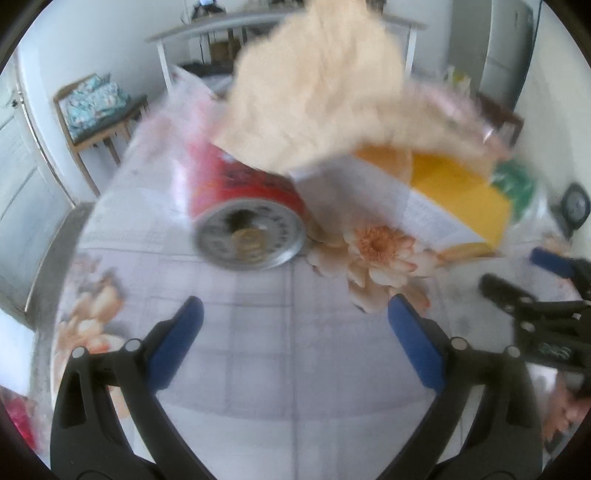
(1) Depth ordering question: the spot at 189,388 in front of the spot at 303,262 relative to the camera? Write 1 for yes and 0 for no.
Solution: 1
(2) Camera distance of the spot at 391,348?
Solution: 104 millimetres
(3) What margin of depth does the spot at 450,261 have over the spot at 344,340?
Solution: 26 millimetres
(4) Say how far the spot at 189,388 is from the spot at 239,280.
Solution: 72 millimetres
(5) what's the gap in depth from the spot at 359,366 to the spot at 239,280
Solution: 33 millimetres
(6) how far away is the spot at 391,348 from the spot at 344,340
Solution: 27 millimetres
